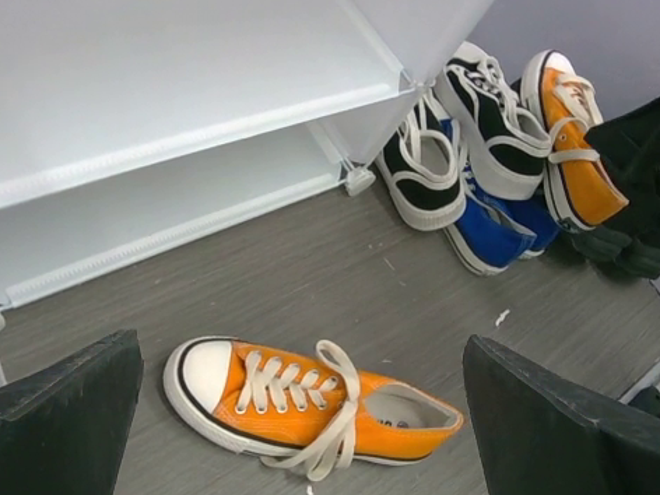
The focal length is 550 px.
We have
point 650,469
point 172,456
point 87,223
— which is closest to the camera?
point 650,469

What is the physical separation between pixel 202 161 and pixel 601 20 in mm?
596

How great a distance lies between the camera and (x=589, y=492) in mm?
83

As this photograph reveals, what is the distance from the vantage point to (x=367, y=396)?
458 millimetres

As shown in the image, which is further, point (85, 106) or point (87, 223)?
point (87, 223)

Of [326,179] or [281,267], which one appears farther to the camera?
[326,179]

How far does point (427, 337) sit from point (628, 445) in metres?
0.518

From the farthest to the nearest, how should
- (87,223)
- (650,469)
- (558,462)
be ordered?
(87,223), (558,462), (650,469)

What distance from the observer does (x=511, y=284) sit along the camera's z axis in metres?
0.671

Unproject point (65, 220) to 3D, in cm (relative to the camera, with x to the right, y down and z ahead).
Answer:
(-23.4, -2.4, 47.5)

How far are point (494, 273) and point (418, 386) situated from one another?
177mm

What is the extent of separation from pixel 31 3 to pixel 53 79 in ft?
0.233

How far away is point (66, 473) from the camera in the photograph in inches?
3.82

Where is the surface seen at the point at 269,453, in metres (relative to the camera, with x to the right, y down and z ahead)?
(-0.050, 0.171, 0.441)

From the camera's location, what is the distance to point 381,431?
1.489ft

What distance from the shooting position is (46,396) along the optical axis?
0.091 metres

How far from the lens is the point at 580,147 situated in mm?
611

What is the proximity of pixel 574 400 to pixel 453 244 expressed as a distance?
1.873ft

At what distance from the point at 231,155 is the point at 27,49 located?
23.6 centimetres

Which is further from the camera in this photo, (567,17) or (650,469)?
(567,17)

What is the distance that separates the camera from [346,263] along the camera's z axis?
587 mm

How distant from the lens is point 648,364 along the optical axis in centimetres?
70.3

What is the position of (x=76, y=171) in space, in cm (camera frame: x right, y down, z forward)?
(-16.0, -4.8, 34.1)
